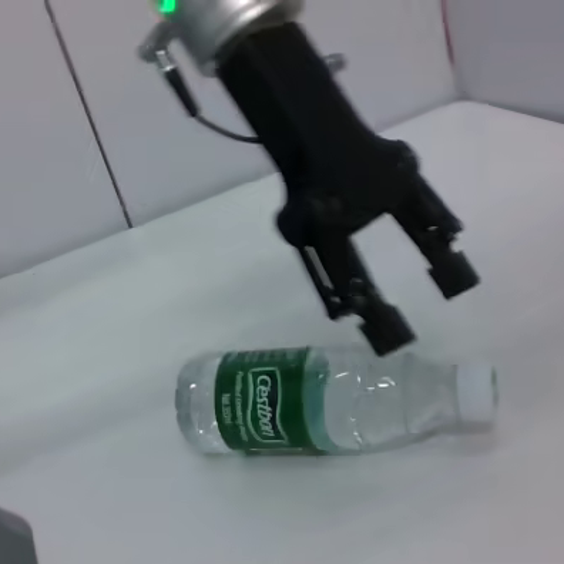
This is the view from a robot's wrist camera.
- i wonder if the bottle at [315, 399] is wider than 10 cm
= No.
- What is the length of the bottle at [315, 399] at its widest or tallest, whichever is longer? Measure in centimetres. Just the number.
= 17.6
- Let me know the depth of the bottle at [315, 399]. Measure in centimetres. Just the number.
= 46.3
